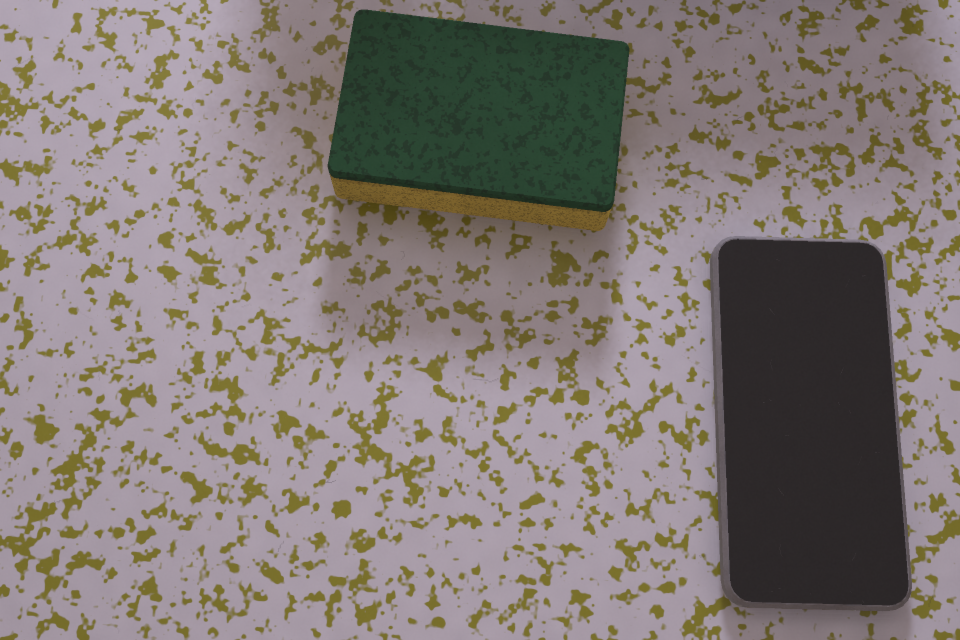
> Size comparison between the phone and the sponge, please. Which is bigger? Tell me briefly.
It's the phone.
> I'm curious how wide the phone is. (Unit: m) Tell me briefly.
Looks like 0.071 meters.
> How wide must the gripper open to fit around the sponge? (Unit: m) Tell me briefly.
My estimate is 0.078 meters.
